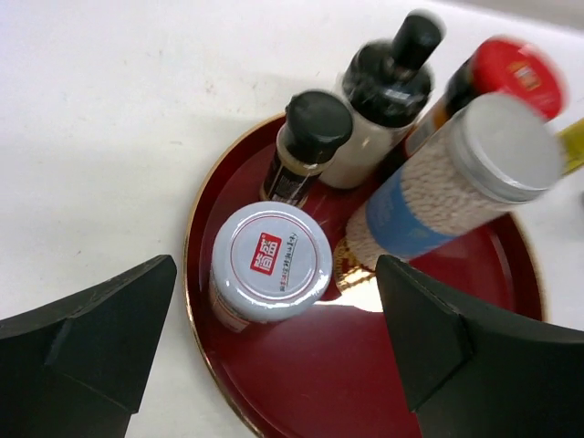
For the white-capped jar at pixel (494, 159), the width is five centimetres.
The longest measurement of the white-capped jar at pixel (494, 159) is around fifteen centimetres.
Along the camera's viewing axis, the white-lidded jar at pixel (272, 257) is eighteen centimetres out.
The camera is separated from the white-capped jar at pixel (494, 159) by seventeen centimetres.
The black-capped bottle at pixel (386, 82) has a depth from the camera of twenty-two centimetres.
